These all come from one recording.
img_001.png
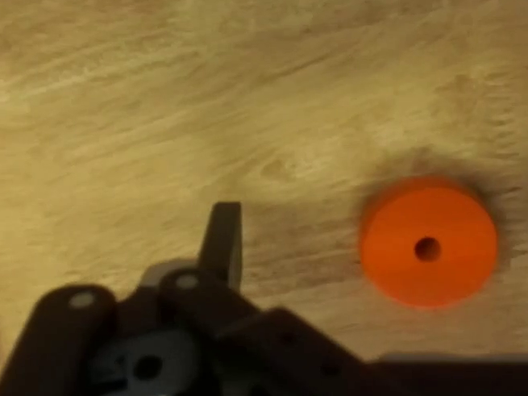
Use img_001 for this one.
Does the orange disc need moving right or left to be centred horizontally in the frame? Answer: left
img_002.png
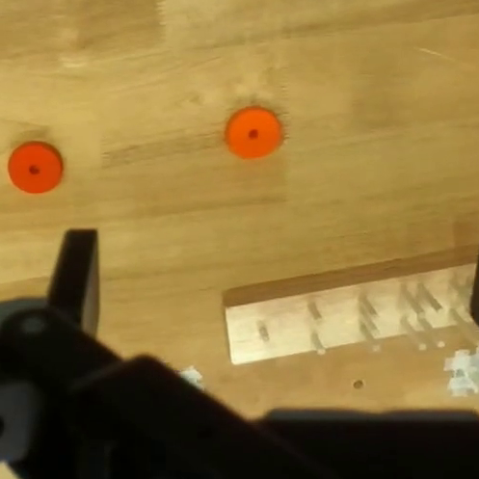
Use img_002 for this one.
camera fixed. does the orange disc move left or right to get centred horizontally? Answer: right
